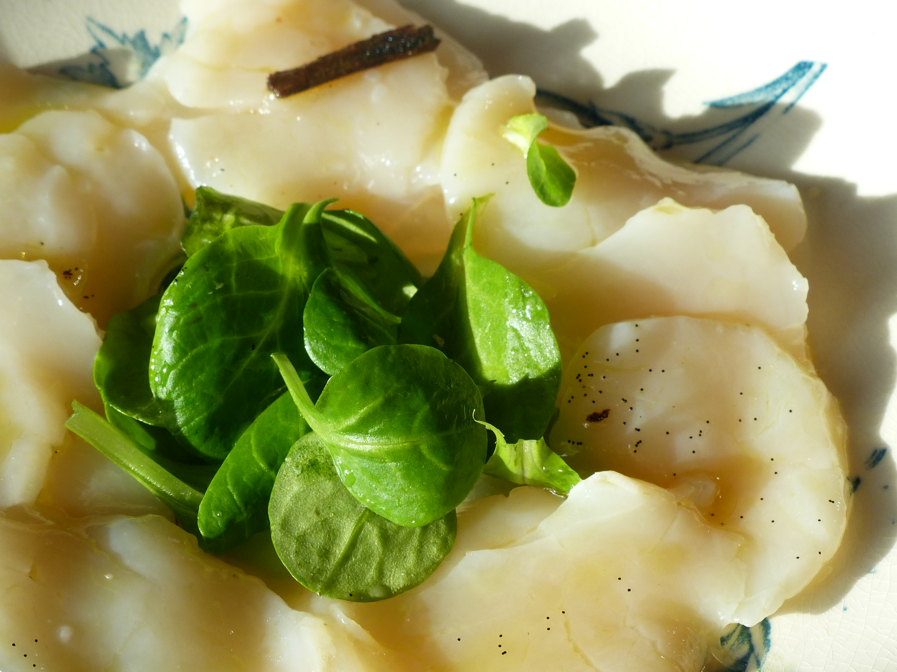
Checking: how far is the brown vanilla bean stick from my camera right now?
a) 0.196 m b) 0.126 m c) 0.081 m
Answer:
a
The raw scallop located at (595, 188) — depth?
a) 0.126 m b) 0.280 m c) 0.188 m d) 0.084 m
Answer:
c
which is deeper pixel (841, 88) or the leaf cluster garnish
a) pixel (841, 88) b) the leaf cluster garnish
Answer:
a
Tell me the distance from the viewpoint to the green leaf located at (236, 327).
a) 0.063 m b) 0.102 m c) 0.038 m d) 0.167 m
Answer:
d
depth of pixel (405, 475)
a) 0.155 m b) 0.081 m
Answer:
a
